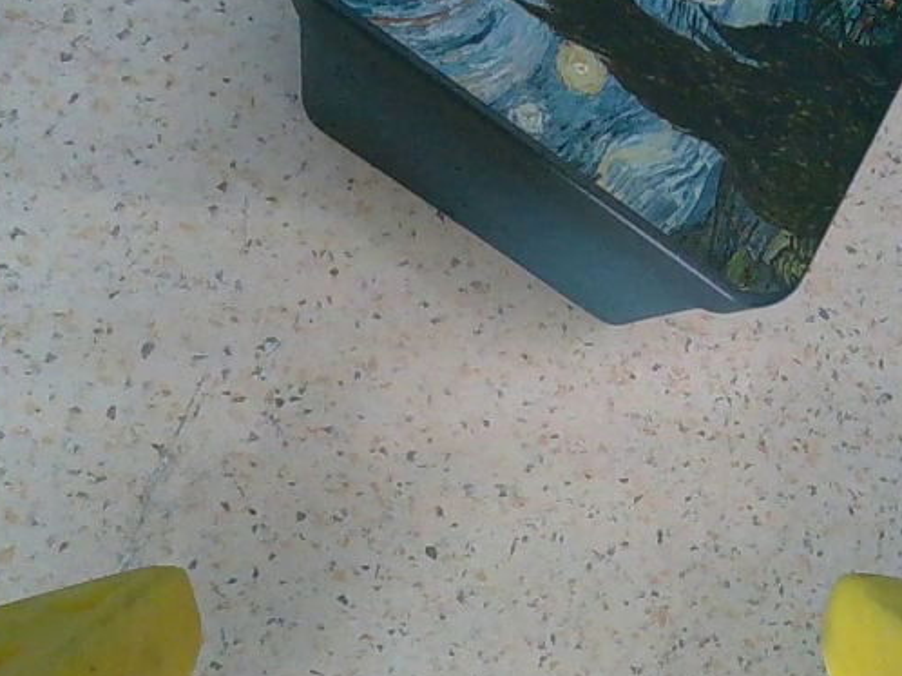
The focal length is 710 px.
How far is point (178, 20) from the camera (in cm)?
19.7
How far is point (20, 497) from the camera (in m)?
0.180
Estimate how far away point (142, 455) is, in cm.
18.7
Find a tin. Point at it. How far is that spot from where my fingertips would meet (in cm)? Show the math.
Where the fingertips would meet: pixel (507, 609), depth ~ 9.3 cm
Tin: pixel (517, 171), depth ~ 15.2 cm
Ahead = object depth - fingertip depth = 15.2 - 9.3 = 5.9 cm
Right of the fingertips ~ 0.3 cm
Down from the fingertips ~ -7.3 cm
Distance = sqrt(ahead**2 + right**2 + down**2) = sqrt(5.9**2 + 0.3**2 + (-7.3)**2) = 9.4 cm
